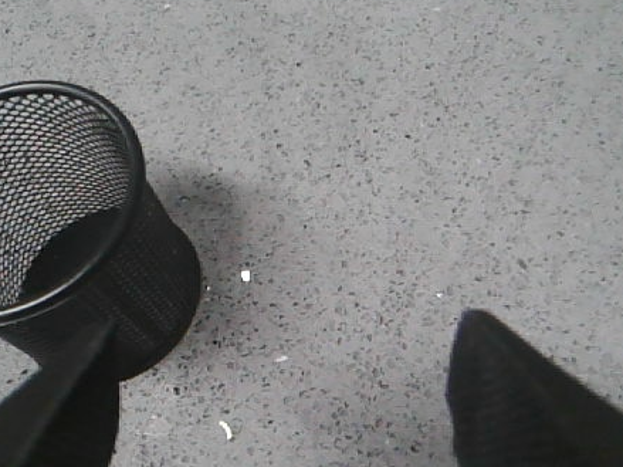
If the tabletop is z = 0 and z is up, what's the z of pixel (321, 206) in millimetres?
0 millimetres
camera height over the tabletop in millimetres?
284 millimetres
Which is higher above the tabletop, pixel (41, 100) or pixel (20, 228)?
Pixel (41, 100)
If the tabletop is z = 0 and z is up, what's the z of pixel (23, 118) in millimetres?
84 millimetres
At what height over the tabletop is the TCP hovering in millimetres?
168 millimetres
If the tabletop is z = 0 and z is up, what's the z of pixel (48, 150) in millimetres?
62 millimetres
